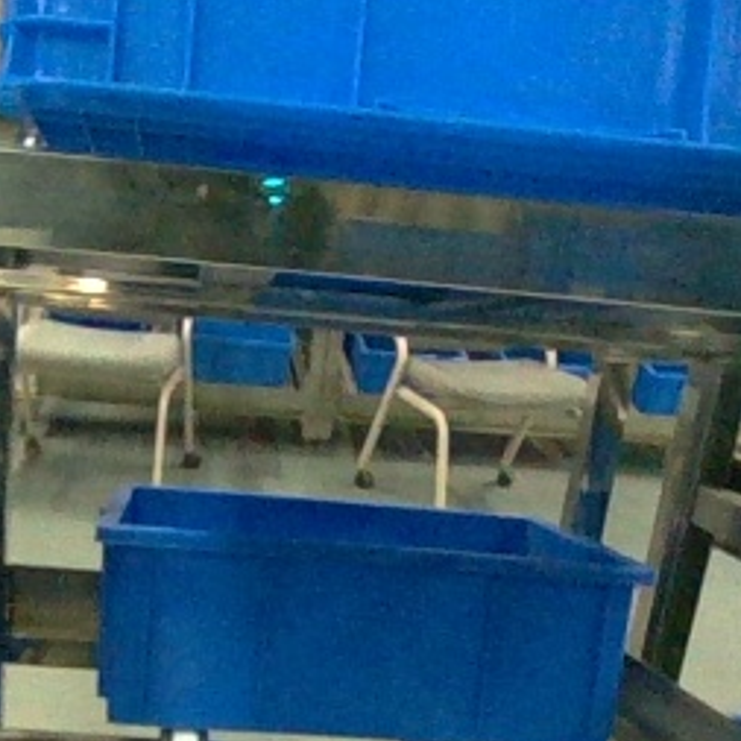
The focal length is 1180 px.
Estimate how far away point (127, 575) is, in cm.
97.9
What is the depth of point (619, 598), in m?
1.011
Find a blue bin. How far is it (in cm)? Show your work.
Position in the image: (285, 613)
Edges: (101, 603), (622, 636)
Apparent size = √((622 − 101)² + (636 − 603)²) = 522 px
Actual size ≈ 44.6 cm
Depth = focal length × actual size ÷ apparent size = 1180 × 44.6 ÷ 522 = 100.8 cm
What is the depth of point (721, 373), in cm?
117.1
